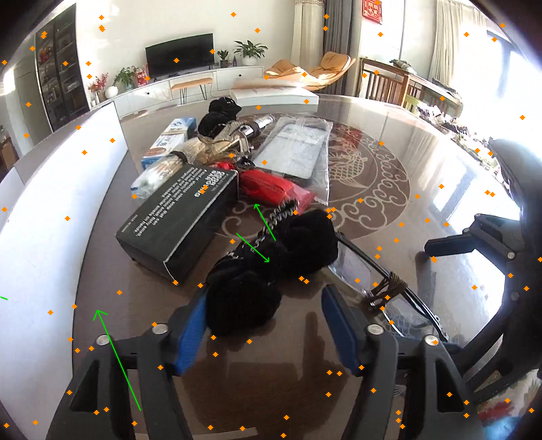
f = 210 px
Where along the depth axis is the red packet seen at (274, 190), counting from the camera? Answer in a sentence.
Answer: The distance between the camera and the red packet seen at (274, 190) comes out to 17.1 centimetres.
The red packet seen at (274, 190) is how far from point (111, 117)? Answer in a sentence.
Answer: Between point (111, 117) and the red packet seen at (274, 190), the distance is 27.3 centimetres.
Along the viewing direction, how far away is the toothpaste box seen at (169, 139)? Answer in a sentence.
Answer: From the lens, the toothpaste box seen at (169, 139) is about 23.0 centimetres away.
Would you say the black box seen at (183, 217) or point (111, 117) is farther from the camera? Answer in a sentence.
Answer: From the camera's viewpoint, the farther of the black box seen at (183, 217) and point (111, 117) is point (111, 117).
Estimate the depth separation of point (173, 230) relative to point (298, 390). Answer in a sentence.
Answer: In this image, point (173, 230) is behind point (298, 390) by roughly 3.2 centimetres.
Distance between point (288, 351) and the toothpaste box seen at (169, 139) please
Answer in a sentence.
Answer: A string stretched from point (288, 351) to the toothpaste box seen at (169, 139) would measure 26.6 centimetres.
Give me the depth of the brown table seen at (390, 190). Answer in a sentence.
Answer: From the lens, the brown table seen at (390, 190) is about 20.8 centimetres away.
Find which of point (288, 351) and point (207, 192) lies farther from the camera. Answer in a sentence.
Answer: Checking point (288, 351) against point (207, 192), the farther from the camera turns out to be point (207, 192).
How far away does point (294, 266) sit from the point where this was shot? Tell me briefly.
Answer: The z-distance from the camera to point (294, 266) is 13.1 centimetres.
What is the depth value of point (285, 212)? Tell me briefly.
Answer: The z-distance from the camera to point (285, 212) is 14.2 centimetres.
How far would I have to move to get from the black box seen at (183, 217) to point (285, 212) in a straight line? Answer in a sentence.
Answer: Point (285, 212) lies at a distance from the black box seen at (183, 217) of about 7.0 centimetres.
